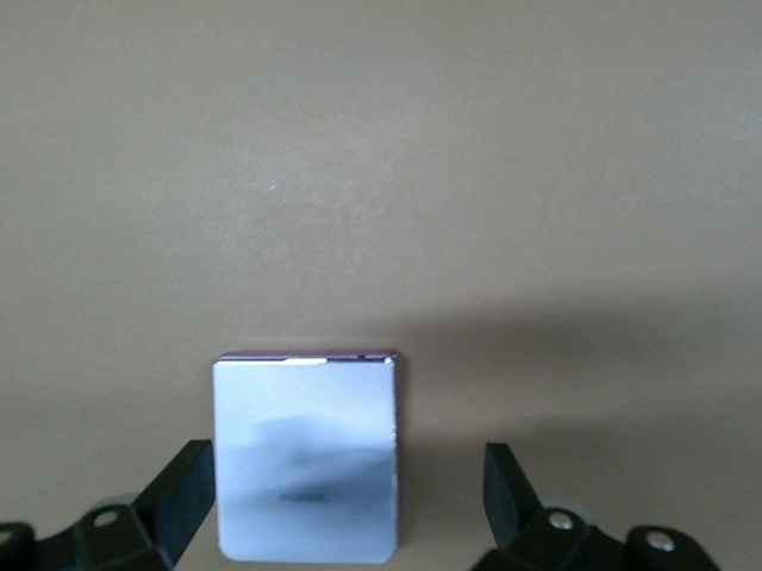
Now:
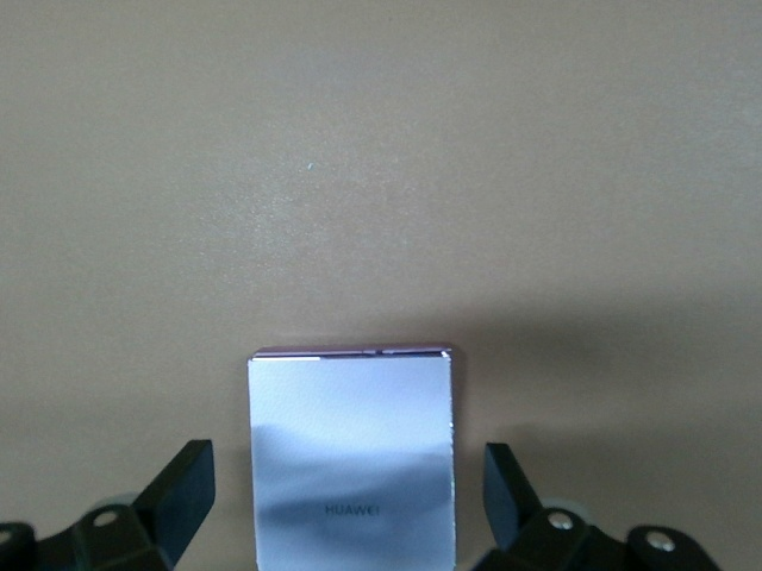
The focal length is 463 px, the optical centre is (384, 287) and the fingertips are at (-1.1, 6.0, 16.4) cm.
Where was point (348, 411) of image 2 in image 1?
[302, 410]
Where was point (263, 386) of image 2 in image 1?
[226, 386]
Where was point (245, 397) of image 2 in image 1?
[211, 396]
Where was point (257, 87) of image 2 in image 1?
[226, 114]
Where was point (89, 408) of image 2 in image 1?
[72, 404]
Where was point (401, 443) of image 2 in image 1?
[349, 438]
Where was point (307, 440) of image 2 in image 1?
[265, 435]
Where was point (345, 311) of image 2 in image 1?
[304, 319]
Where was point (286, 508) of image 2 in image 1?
[246, 496]
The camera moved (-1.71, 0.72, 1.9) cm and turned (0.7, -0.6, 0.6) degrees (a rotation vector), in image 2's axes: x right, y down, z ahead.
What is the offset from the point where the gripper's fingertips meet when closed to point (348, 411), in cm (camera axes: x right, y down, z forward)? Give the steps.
Match in image 1: (302, 410)
Lens distortion: small
With the camera's turn undone = (302, 410) rotated by (-0.7, 0.6, -0.6) degrees = (308, 417)
Parallax in x = 308 − 348 = -40 px
Pixels from centre = 308 − 384 = -76 px
Depth = (focal length × move right − pixels from centre × move ahead) ÷ parallax = (463 × (-1.71) − (-76) × 1.9) ÷ (-40) = (-791.73 − (-144.4)) ÷ (-40) = -647.33 ÷ (-40) = 16.2 cm
Right of the camera = (x − centre x) × depth ÷ focal length = (348 − 384) × 16.2 ÷ 463 = -1.3 cm
Down from the camera = (y − centre y) × depth ÷ focal length = (411 − 287) × 16.2 ÷ 463 = 4.3 cm
Offset = (right, down, depth) − fingertips = (-1.3, 4.3, 16.2) − (-1.1, 6.0, 16.4) = (-0.2, -1.7, -0.2) cm
If I closed now, would that point be between the fingertips? maybe
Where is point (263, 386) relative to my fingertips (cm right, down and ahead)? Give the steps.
Match in image 1: (226, 386)
Lens distortion: small
With the camera's turn undone = (226, 386) rotated by (-0.7, 0.6, -0.6) degrees = (232, 393)
Parallax in x = 232 − 263 = -31 px
Pixels from centre = 232 − 384 = -152 px
Depth = (focal length × move right − pixels from centre × move ahead) ÷ parallax = (463 × (-1.71) − (-152) × 1.9) ÷ (-31) = (-791.73 − (-288.8)) ÷ (-31) = -502.93 ÷ (-31) = 16.2 cm
Right of the camera = (x − centre x) × depth ÷ focal length = (263 − 384) × 16.2 ÷ 463 = -4.2 cm
Down from the camera = (y − centre y) × depth ÷ focal length = (386 − 287) × 16.2 ÷ 463 = 3.5 cm
Offset = (right, down, depth) − fingertips = (-4.2, 3.5, 16.2) − (-1.1, 6.0, 16.4) = (-3.1, -2.5, -0.2) cm
If I closed now, would that point be between the fingertips? no
